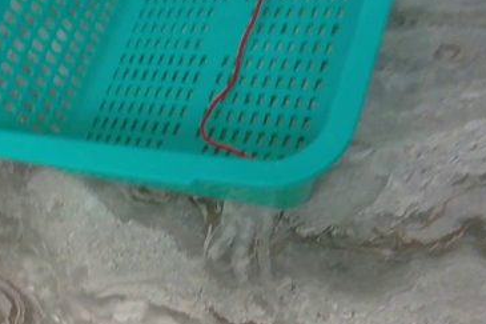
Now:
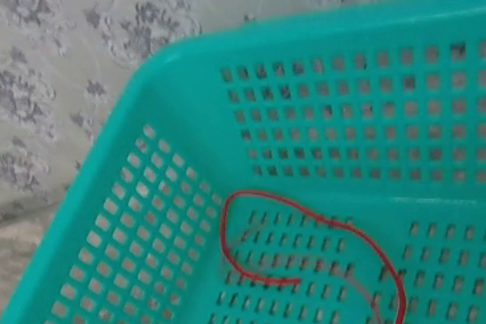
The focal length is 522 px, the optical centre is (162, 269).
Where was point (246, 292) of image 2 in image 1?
out of view
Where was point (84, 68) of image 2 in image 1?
out of view
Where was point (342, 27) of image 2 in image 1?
out of view
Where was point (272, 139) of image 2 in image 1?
out of view
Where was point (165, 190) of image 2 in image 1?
out of view
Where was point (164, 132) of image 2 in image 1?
out of view
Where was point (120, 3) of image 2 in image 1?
out of view
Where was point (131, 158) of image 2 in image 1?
out of view
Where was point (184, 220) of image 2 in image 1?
out of view
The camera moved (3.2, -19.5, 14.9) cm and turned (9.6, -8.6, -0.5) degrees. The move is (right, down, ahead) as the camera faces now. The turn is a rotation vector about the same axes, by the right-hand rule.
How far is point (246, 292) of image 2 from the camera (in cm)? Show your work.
Match in image 1: out of view, so can't triangulate
Depth ≈ 31.5 cm
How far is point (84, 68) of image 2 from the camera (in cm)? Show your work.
Match in image 1: out of view, so can't triangulate
Depth ≈ 35.6 cm
